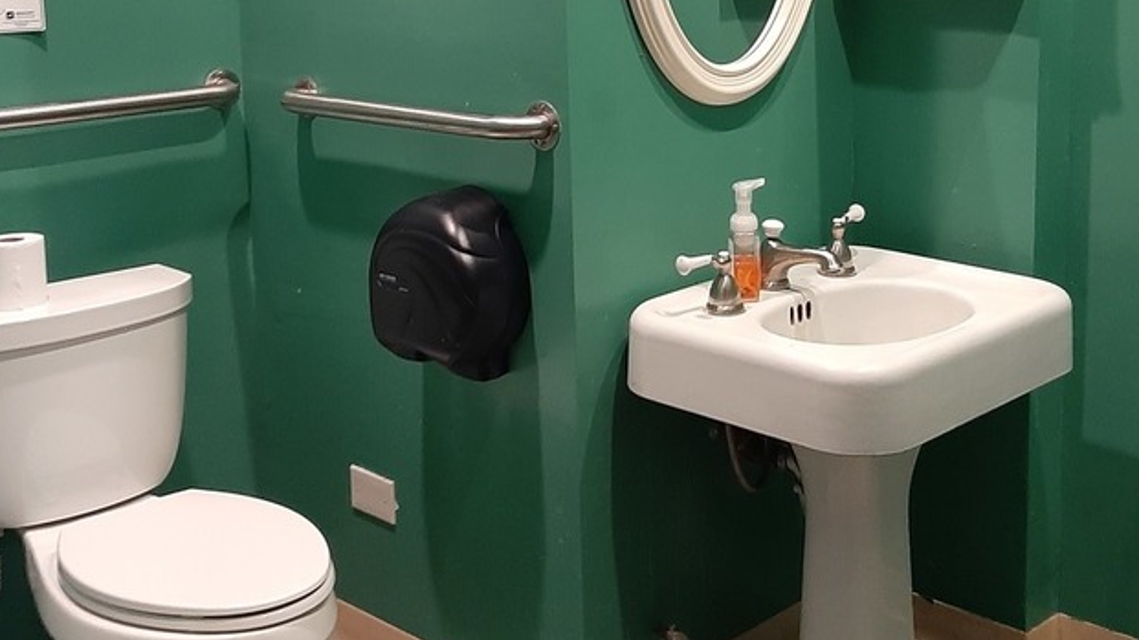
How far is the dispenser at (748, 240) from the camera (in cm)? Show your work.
Opposite edges: (747, 179), (745, 303)
Physical size ≈ 19.9 cm
Size in the image = √((747 − 745)² + (303 − 179)²) = 124 px
Focal length ≈ 1490 px
Depth = focal length × physical size / size in the image = 1490 × 19.9 / 124 = 239.1 cm
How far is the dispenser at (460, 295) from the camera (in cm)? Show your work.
Opposite edges: (463, 186), (464, 380)
Physical size ≈ 30.9 cm
Size in the image = √((464 − 463)² + (380 − 186)²) = 194 px
Depth = focal length × physical size / size in the image = 1490 × 30.9 / 194 = 237.3 cm
